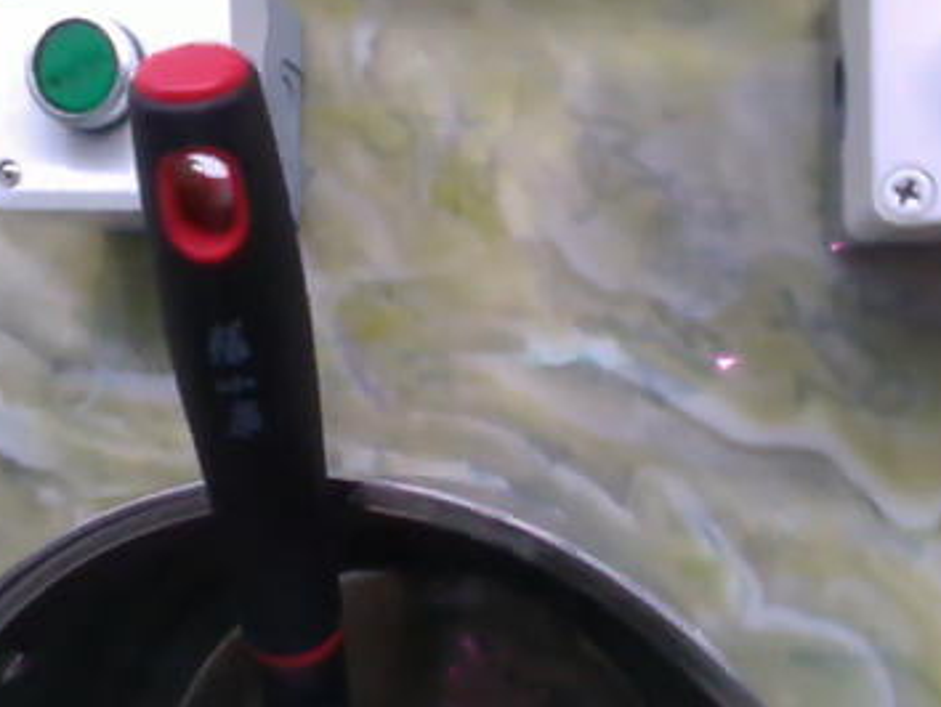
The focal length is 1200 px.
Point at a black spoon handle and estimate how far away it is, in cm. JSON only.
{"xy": [216, 200], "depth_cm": 18.4}
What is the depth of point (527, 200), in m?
0.366
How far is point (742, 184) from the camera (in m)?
0.352
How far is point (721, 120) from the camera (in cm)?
35.2
